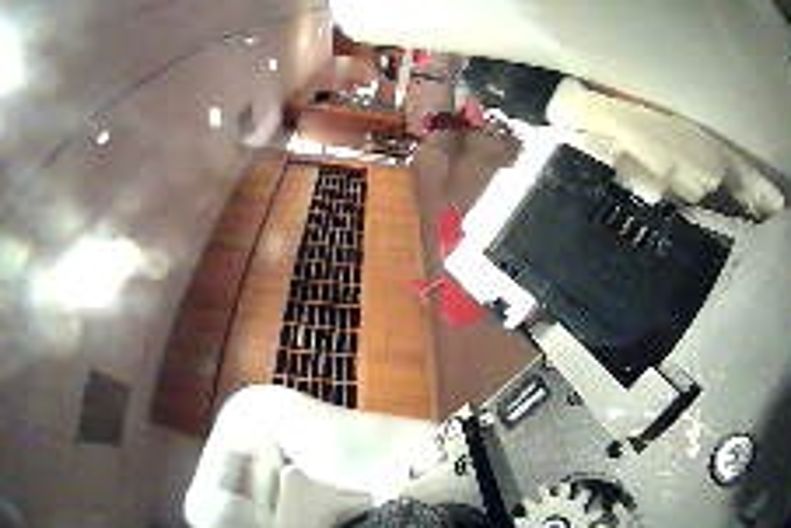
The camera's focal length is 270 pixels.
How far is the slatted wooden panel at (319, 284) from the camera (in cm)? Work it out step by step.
True span ≈ 80.2 cm
Opposite edges: (293, 283), (359, 287)
Apparent span = √((359 − 293)² + (287 − 283)²) = 66 px
Depth = focal length × true span / apparent span = 270 × 80.2 / 66 = 328.1 cm
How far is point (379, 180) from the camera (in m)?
4.497
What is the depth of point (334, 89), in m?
5.165
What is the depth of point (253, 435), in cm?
20.7
